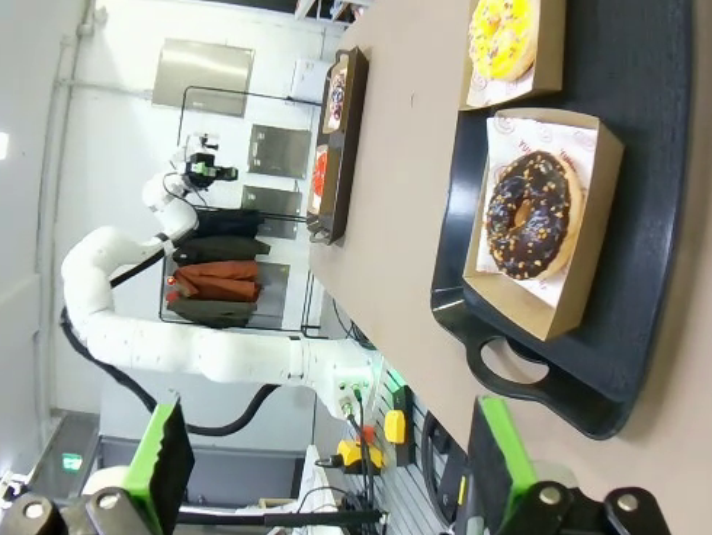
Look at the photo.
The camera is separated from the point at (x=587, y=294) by 0.33 m.
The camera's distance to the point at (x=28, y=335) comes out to 3.37 m.
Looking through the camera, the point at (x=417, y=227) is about 0.65 m away.
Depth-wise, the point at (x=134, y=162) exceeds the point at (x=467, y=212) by 3.43 m.
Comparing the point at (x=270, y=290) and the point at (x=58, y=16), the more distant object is the point at (x=270, y=290).
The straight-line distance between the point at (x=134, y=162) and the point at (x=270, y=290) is 1.56 m.
